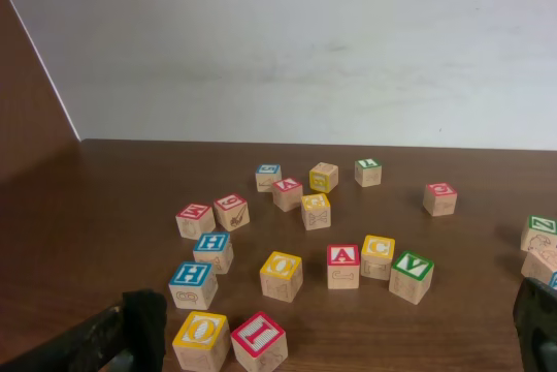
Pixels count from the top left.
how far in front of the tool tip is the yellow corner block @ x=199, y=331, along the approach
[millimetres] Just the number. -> 106
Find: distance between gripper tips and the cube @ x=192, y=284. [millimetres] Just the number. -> 231
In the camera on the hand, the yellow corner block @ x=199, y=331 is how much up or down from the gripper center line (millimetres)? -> 135 down
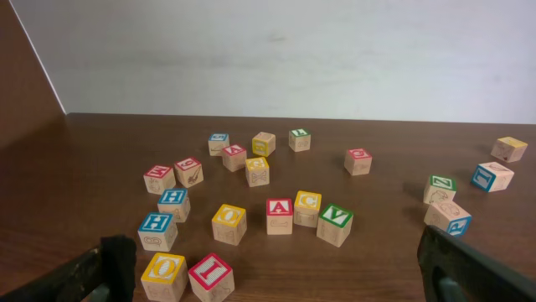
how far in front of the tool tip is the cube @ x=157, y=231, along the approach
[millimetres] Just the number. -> 150
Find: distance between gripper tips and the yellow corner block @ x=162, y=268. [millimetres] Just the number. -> 197
